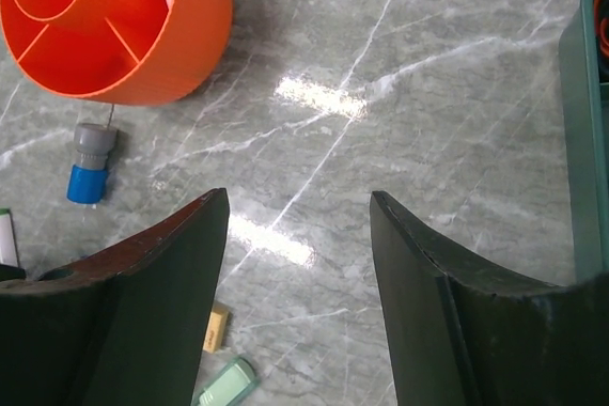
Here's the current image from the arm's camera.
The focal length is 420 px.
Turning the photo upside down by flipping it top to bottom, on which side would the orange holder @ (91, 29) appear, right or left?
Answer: left
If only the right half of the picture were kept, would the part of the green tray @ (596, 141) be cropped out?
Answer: no
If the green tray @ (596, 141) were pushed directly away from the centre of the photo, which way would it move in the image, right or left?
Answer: right
